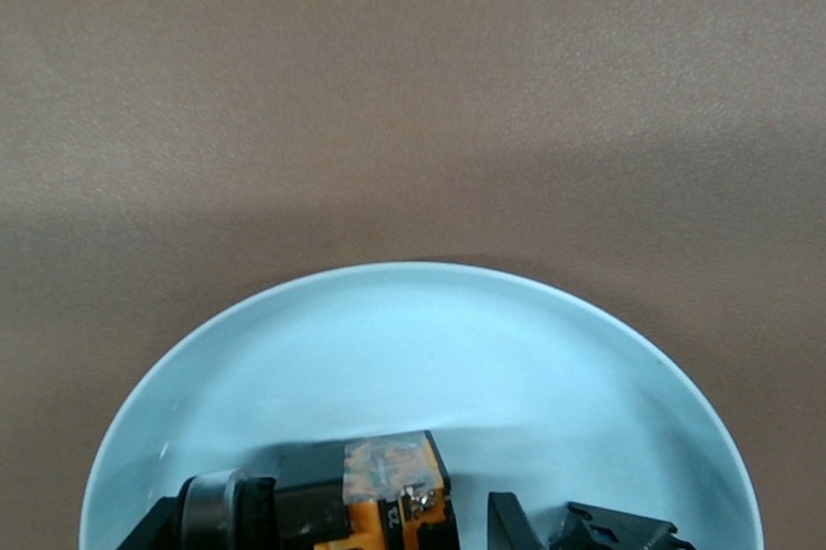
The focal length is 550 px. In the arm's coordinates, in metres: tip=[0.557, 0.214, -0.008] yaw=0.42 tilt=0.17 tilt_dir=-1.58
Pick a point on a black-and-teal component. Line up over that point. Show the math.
Black-and-teal component: at (403, 520)
Spot straight below the gripper: (340, 509)
Gap right in the picture ≈ 0.020 m
Gap up in the picture ≈ 0.021 m
Picture right, in the arm's axes = (cos(yaw), sin(yaw)) = (cos(0.42), sin(0.42)) = (0.913, 0.408)
Picture up, in the arm's axes = (-sin(yaw), cos(yaw)) = (-0.408, 0.913)
Move = gap right · picture right + gap up · picture up = 0.020 · (0.913, 0.408) + 0.021 · (-0.408, 0.913) = (0.010, 0.027) m
Goal = tip + move = (0.557, 0.214) + (0.010, 0.027) = (0.567, 0.241) m
Length of the move = √(0.010² + 0.027²) = 0.029 m
Lined up already (within 0.02 m)? 0.029 ≥ 0.02, so no
